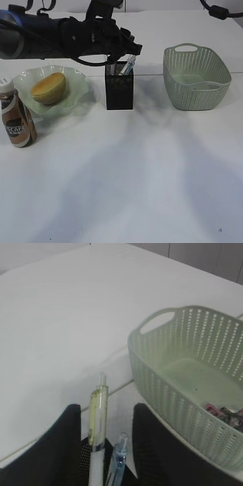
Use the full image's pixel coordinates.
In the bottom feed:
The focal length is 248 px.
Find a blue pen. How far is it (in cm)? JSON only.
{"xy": [118, 450], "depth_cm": 19.0}
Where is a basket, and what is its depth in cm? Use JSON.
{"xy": [178, 394], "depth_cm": 26.3}
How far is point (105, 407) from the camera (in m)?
0.208
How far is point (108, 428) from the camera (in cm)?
34.0
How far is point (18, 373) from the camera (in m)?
0.432
